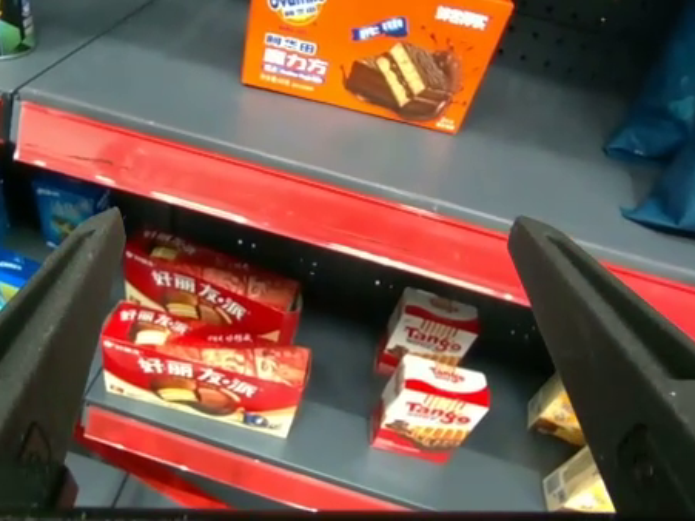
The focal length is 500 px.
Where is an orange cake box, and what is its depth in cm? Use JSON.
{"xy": [432, 410], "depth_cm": 57.3}
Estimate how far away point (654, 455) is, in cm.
7.5
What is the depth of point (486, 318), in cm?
80.3
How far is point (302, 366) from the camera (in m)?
0.561
